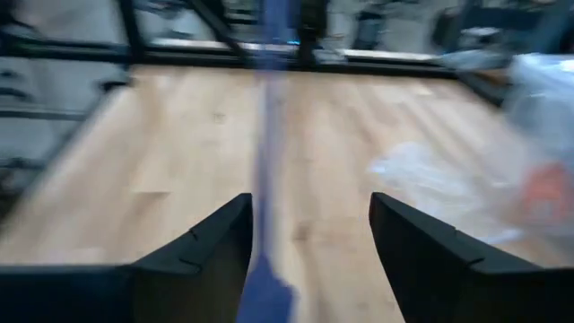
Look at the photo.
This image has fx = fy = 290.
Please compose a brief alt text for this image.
A blurry gripper's-eye view of a wooden work surface with plastic-like items at the right.

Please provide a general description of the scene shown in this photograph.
The blurry photograph shows a light wooden tabletop viewed from a gripper, whose two dark fingers appear at the bottom. A long, narrow blue-purple shape runs vertically through the view, and translucent, plastic-like items lie toward the right. Dark frame bars and indistinct clutter are visible in the background.

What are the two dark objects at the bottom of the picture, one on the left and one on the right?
The fingers of a gripper

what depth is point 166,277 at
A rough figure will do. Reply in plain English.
It's about 0.04 m away.

